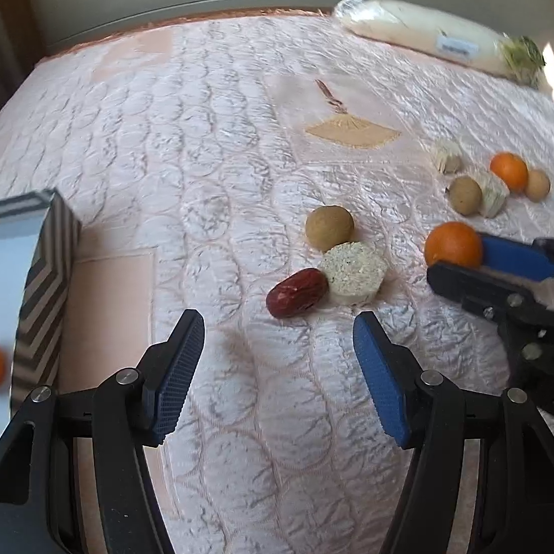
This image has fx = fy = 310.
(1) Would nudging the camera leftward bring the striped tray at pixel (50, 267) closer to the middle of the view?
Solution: Yes.
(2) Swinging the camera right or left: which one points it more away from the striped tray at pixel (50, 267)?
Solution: Right.
